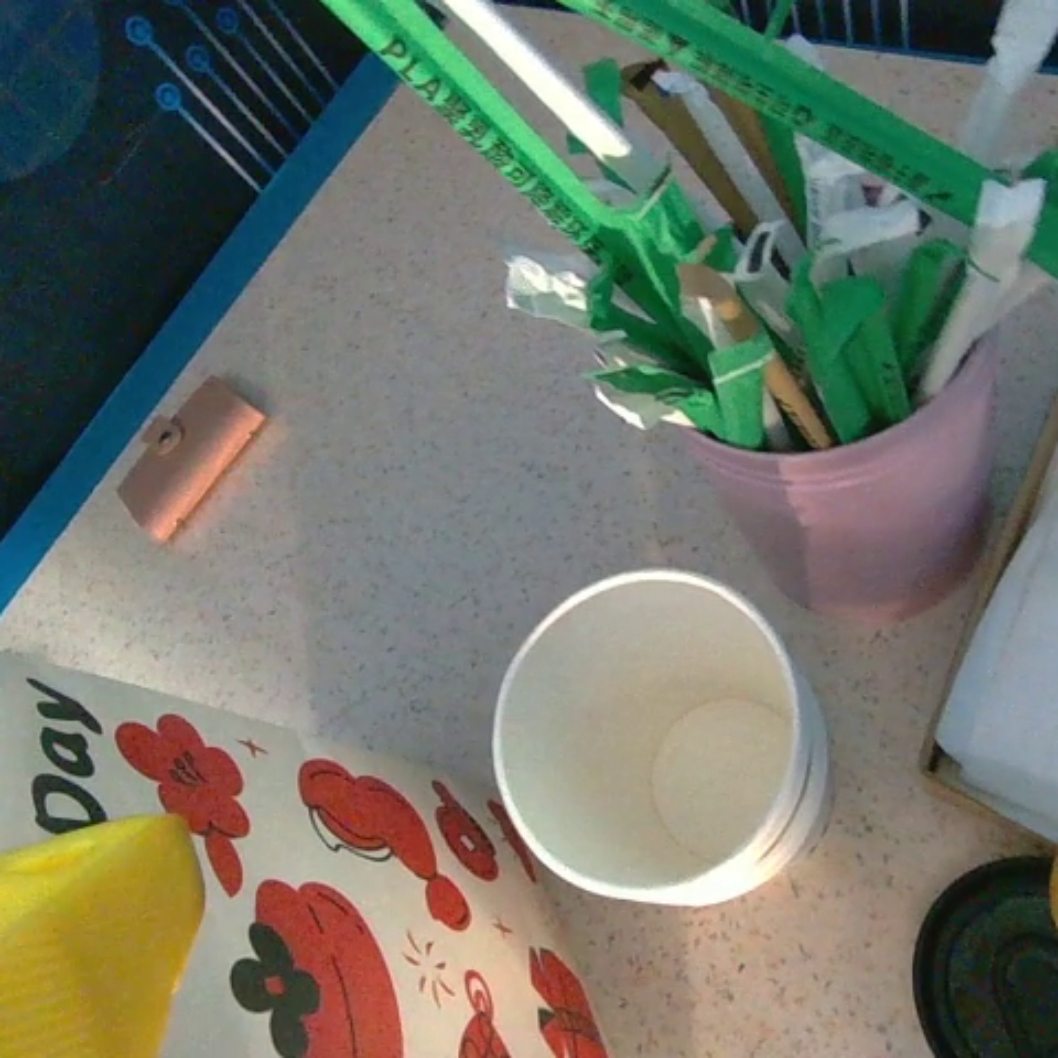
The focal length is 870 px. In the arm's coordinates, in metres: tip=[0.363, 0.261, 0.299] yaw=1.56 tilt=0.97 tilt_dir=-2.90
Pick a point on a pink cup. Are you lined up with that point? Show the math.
Pink cup: at (873, 508)
Spot straight below the gripper: (874, 934)
Offset right in the picture ~ 0.028 m
Offset up in the picture ~ 0.121 m
Picture right, in the arm's axes = (cos(yaw), sin(yaw)) = (cos(1.56), sin(1.56)) = (0.011, 1.000)
Picture up, in the arm's axes = (-sin(yaw), cos(yaw)) = (-1.000, 0.011)
Move = offset right * picture right + offset up * picture up = 0.028 * (0.011, 1.000) + 0.121 * (-1.000, 0.011) = (-0.121, 0.029) m
Target = tip + move = (0.363, 0.261) + (-0.121, 0.029) = (0.242, 0.290) m
Distance to move = sqrt((-0.121)**2 + 0.029**2) = 0.124 m
Lined up (within 0.02 m)? 0.124 >= 0.02, so no
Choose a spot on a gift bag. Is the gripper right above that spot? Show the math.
Gift bag: at (344, 882)
Spot straight below the gripper: (874, 934)
Offset right in the picture ~ -0.129 m
Offset up in the picture ~ 0.012 m
Picture right, in the arm's axes = (cos(yaw), sin(yaw)) = (cos(1.56), sin(1.56)) = (0.011, 1.000)
Picture up, in the arm's axes = (-sin(yaw), cos(yaw)) = (-1.000, 0.011)
Move = offset right * picture right + offset up * picture up = -0.129 * (0.011, 1.000) + 0.012 * (-1.000, 0.011) = (-0.013, -0.129) m
Target = tip + move = (0.363, 0.261) + (-0.013, -0.129) = (0.350, 0.132) m
Distance to move = sqrt((-0.013)**2 + (-0.129)**2) = 0.130 m
Lined up (within 0.02 m)? 0.130 >= 0.02, so no
